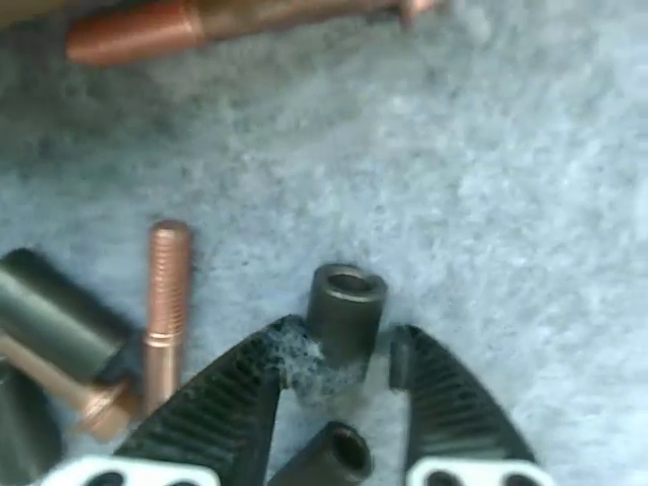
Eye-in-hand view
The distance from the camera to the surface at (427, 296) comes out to 11.6 cm.
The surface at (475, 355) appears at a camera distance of 12.3 cm.
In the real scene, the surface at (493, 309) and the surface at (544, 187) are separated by 3.3 cm, point to point.
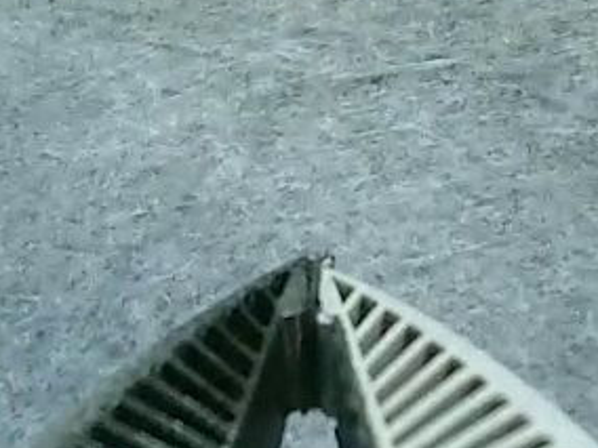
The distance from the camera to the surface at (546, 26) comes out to 22.1 cm.
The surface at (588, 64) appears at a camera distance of 21.5 cm.
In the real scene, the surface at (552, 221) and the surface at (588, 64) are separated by 4.1 cm, point to point.
